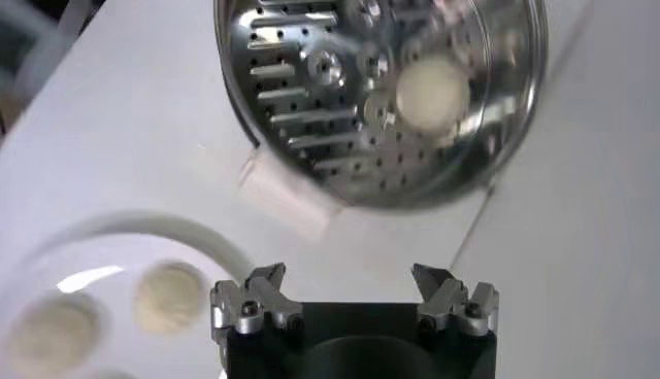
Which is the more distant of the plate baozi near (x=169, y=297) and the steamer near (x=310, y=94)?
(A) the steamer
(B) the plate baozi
B
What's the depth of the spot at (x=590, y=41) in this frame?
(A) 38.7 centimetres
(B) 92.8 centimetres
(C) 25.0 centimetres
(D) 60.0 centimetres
D
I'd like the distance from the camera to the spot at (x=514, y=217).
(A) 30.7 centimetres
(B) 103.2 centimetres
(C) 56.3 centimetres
C
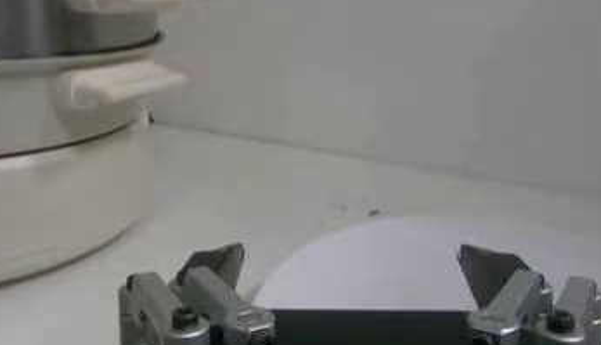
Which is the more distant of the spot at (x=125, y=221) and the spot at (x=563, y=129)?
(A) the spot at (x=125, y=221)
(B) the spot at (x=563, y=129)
B
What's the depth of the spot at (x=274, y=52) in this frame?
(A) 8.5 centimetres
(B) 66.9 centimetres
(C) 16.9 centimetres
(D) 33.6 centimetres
B
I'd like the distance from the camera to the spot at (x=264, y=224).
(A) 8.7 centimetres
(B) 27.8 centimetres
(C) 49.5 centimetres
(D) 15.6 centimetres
C
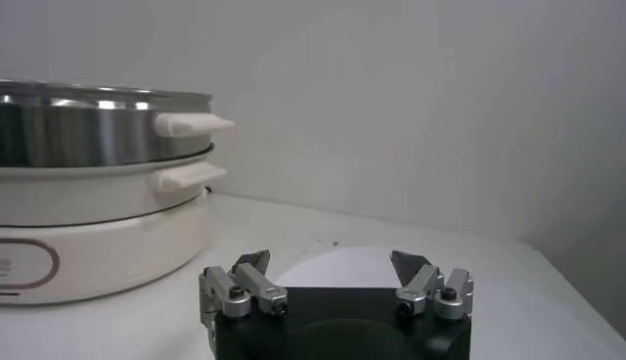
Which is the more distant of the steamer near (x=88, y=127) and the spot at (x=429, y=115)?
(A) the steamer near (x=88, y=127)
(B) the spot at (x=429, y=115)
B
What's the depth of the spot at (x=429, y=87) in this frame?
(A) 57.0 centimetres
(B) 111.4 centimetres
A
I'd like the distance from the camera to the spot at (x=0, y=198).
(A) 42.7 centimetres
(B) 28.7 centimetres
B
